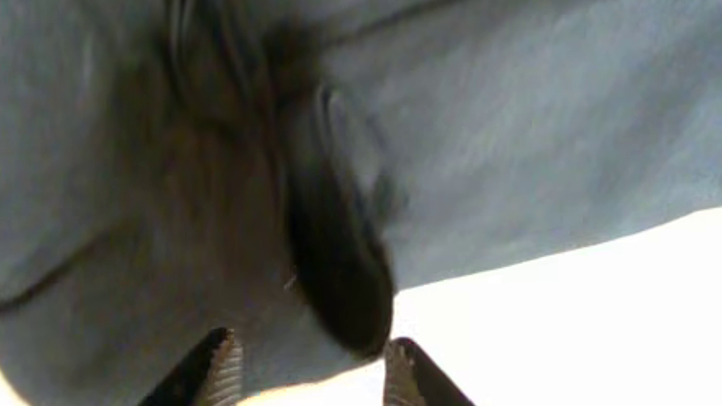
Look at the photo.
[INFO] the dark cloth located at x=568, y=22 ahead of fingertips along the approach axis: 3.8 inches.
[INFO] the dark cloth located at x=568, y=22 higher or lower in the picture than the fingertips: Higher.
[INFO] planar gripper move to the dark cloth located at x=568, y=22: Right: 3.1 inches, then up: 1.6 inches.
